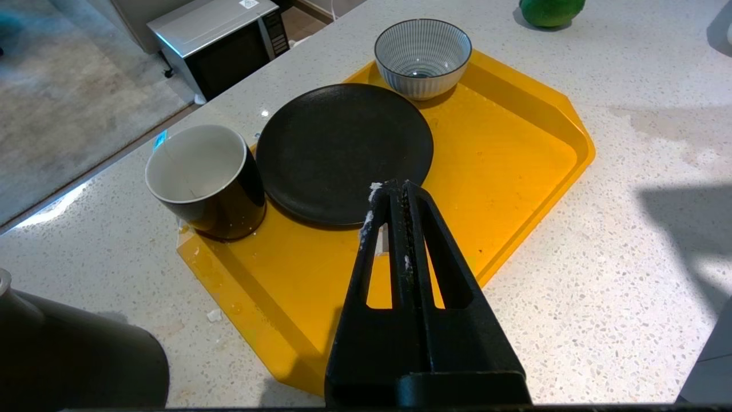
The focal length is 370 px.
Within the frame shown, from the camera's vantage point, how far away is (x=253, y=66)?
184.6 cm

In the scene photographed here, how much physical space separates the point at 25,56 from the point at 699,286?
126.67 inches

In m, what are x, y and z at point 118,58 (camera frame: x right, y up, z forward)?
(-1.465, 0.868, 2.152)

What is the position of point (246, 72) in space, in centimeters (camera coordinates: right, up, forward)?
(-60.4, 67.2, 185.7)

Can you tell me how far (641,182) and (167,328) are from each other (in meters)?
0.521

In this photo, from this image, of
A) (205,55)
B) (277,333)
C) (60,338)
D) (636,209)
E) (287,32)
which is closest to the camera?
(60,338)

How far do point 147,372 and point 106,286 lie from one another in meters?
0.133

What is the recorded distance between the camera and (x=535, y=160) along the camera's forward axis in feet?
1.392

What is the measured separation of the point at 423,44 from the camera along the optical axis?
1.603ft

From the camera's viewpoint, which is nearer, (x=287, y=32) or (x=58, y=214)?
(x=58, y=214)

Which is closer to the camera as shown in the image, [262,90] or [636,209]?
[636,209]

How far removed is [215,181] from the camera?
0.384 meters

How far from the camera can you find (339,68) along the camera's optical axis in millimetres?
530

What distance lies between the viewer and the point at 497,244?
14.62 inches

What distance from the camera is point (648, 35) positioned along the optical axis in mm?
520

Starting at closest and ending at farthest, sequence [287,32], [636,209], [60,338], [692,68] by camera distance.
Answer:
[60,338], [636,209], [692,68], [287,32]

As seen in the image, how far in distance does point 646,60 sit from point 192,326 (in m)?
0.653

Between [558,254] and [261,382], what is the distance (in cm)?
30.9

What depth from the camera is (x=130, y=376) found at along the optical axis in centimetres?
28.4

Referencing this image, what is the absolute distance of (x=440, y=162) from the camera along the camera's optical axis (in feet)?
1.413

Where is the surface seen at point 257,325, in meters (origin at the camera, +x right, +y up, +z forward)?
(-0.094, -0.104, 0.316)

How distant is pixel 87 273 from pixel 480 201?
0.436 meters

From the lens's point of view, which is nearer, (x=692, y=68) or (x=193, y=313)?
(x=193, y=313)
